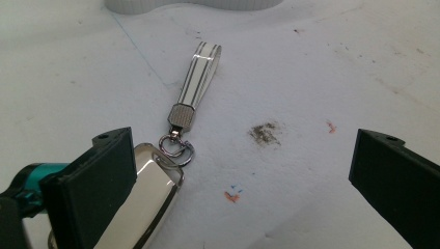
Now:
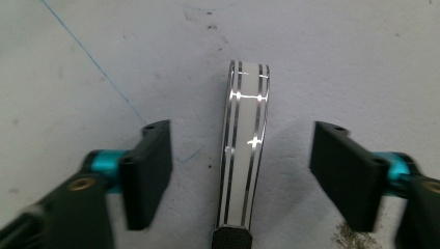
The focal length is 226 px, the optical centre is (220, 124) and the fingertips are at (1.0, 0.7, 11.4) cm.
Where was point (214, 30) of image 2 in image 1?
[199, 39]
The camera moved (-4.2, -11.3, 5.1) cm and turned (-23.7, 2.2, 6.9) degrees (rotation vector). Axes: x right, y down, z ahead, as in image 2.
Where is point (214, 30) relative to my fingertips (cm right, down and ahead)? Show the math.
Same point in image 1: (199, 39)
Lens distortion: small
With the camera's turn undone = (199, 39) rotated by (23.7, -2.2, -6.9) degrees = (162, -92)
Disparity in y = -92 - 30 = -122 px
Pixels from centre = -92 - 124 = -216 px
Depth = (focal length * move down - pixels from centre * move ahead) / disparity = (226 * (-11.3) - (-216) * 5.1) / (-122) = (-2553.8 - (-1101.6)) / (-122) = -1452.2 / (-122) = 11.9 cm
Right of the camera = (x - centre x) * depth / focal length = (214 - 220) * 11.9 / 226 = -0.3 cm
Down from the camera = (y - centre y) * depth / focal length = (30 - 124) * 11.9 / 226 = -4.9 cm
From the fingertips = (right, down, depth) - fingertips = (-0.3, -4.9, 11.9) - (1.0, 0.7, 11.4) = (-1.3, -5.6, 0.5) cm
Is that point where the fingertips would close? no
